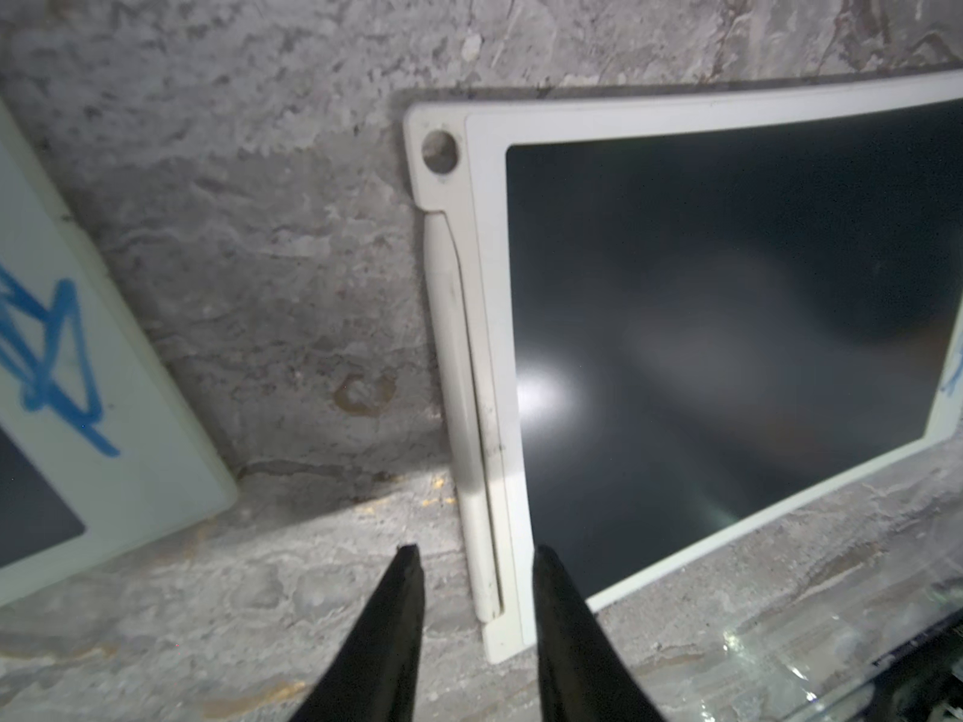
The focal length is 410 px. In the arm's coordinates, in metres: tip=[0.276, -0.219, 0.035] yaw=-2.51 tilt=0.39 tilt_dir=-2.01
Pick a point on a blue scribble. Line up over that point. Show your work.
Blue scribble: at (34, 349)
Spot straight below the gripper: (449, 502)
Gap right in the picture ≈ -0.080 m
Gap up in the picture ≈ 0.053 m
Picture right, in the arm's axes = (cos(yaw), sin(yaw)) = (cos(-2.51), sin(-2.51)) = (-0.807, -0.590)
Picture up, in the arm's axes = (-sin(yaw), cos(yaw)) = (0.590, -0.807)
Move = gap right × picture right + gap up × picture up = -0.080 × (-0.807, -0.590) + 0.053 × (0.590, -0.807) = (0.096, 0.004) m
New position = tip + move = (0.276, -0.219) + (0.096, 0.004) = (0.372, -0.215) m
Length of the move = √(0.096² + 0.004²) = 0.096 m
Already lined up (within 0.02 m)? 0.096 ≥ 0.02, so no
